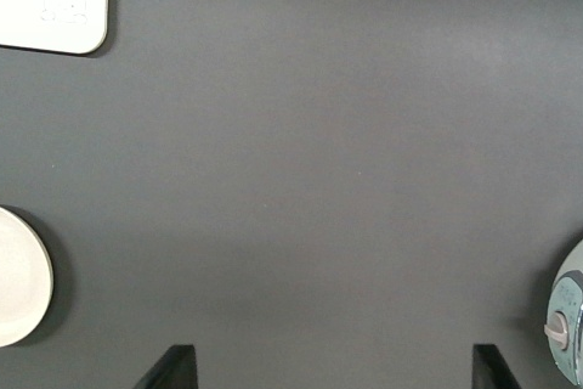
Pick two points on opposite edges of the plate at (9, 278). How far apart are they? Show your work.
True span ≈ 17.8 cm
Edge pixels: (8, 212), (8, 344)
Apparent span = 344 − 212 = 132 px
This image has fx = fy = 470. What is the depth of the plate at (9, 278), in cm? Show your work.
Distance from the camera = focal length × true span ÷ apparent span = 470 × 17.8 ÷ 132 = 63.4 cm
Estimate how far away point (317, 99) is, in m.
0.566
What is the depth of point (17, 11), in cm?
57.1
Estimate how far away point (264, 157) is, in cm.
58.2
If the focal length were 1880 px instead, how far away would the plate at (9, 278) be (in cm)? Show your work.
Distance from the camera = focal length × true span ÷ apparent span = 1880 × 17.8 ÷ 132 = 253.5 cm
